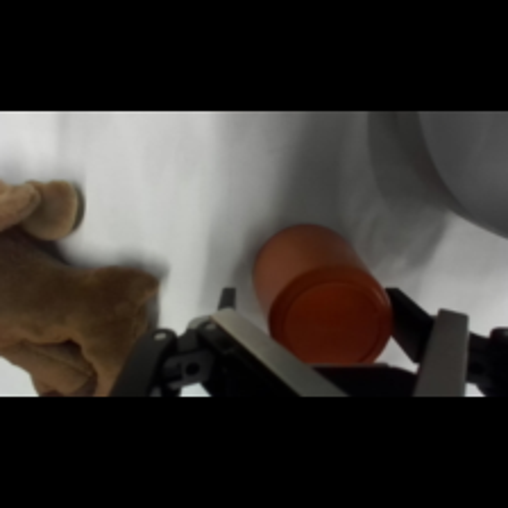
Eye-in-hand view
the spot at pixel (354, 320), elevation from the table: 0.068m.
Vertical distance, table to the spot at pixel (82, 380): 0.026m.
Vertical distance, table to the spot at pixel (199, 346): 0.100m.
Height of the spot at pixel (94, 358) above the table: 0.046m.
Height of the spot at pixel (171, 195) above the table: 0.000m.
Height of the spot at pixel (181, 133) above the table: 0.000m.
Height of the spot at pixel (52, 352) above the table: 0.034m.
